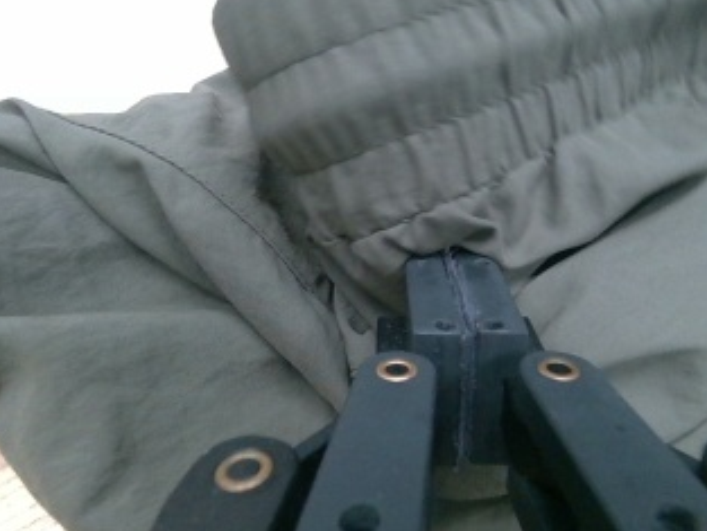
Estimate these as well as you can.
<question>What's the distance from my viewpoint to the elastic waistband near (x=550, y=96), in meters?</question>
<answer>I'd say 0.102 meters.</answer>
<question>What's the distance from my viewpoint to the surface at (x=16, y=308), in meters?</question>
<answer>I'd say 0.093 meters.</answer>
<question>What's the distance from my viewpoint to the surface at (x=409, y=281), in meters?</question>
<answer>I'd say 0.089 meters.</answer>
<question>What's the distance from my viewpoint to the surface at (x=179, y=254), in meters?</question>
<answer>I'd say 0.099 meters.</answer>
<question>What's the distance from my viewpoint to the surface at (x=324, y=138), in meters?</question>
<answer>I'd say 0.097 meters.</answer>
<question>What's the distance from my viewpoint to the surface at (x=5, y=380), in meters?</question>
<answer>I'd say 0.086 meters.</answer>
